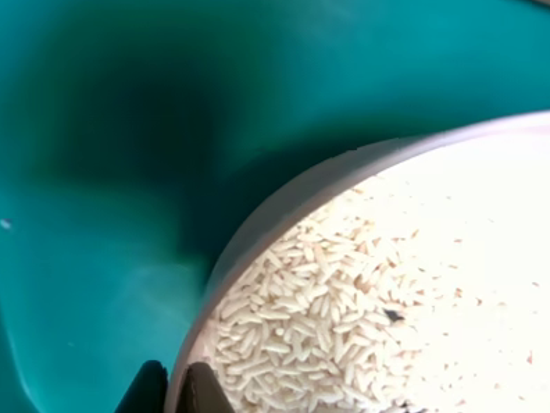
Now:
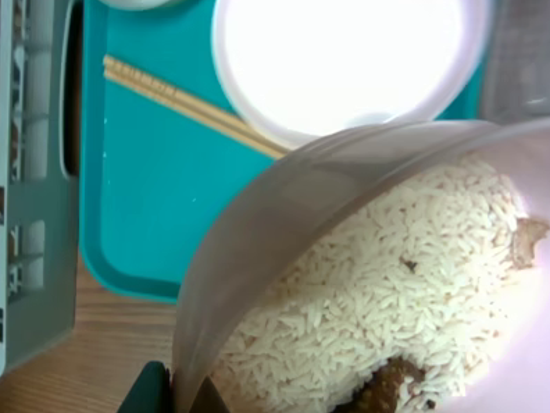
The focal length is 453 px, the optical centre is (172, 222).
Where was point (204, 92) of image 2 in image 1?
out of view
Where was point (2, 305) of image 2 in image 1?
out of view
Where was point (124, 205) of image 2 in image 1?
[76, 289]
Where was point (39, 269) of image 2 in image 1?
out of view
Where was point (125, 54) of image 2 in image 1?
out of view
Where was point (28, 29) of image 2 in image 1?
out of view
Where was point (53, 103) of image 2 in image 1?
out of view
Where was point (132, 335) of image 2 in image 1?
out of view
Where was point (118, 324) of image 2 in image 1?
out of view
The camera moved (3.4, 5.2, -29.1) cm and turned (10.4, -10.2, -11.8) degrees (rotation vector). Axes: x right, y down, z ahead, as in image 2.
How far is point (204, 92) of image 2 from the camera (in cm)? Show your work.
Same point in image 1: out of view, so can't triangulate
Depth ≈ 37.3 cm
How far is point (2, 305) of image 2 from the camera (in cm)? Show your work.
Same point in image 1: out of view, so can't triangulate
Depth ≈ 34.8 cm
